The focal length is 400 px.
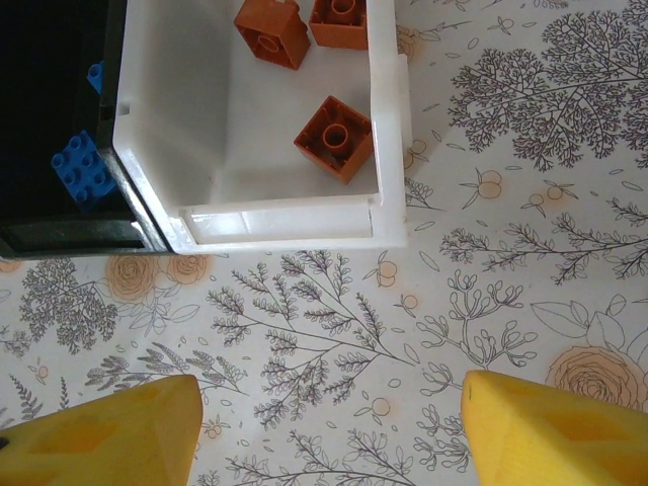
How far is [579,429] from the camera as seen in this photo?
7.2 centimetres

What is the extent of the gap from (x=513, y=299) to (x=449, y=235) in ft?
0.14

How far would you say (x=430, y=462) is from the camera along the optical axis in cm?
18.9

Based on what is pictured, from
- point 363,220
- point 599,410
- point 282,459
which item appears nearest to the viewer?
point 599,410

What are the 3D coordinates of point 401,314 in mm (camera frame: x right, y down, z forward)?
(38, 37, 204)

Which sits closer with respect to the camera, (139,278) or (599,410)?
(599,410)

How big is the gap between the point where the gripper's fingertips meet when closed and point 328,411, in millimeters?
124

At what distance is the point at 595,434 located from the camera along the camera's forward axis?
0.07 meters

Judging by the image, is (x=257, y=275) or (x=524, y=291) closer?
(x=524, y=291)

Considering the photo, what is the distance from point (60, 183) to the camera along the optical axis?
0.852 feet

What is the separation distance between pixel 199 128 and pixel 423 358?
0.17m

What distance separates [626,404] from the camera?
17.3 cm

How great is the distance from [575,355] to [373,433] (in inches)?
4.06

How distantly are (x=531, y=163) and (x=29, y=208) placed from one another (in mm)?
293

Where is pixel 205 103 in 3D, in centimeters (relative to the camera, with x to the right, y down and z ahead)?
(-6.9, -7.9, 22.3)

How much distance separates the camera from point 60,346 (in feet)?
0.84

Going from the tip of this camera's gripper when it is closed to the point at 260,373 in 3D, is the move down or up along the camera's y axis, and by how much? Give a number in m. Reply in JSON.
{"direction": "down", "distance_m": 0.036}

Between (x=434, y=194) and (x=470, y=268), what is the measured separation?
0.04 m

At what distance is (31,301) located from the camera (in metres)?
0.27

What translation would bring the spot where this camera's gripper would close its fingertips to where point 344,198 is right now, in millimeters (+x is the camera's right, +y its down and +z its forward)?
(7, -55, 80)

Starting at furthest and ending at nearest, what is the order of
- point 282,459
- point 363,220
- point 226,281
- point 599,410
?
point 226,281 > point 282,459 > point 363,220 > point 599,410

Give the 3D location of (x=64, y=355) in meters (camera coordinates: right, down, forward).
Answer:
(-0.171, 0.074, 0.254)

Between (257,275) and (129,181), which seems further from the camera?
(257,275)

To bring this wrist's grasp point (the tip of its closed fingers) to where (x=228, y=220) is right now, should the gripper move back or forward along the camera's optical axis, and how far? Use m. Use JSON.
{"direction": "forward", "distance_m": 0.095}

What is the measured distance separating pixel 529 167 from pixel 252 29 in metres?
0.16

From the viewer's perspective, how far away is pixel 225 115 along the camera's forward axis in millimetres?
242

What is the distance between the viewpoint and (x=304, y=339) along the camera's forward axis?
0.21 meters
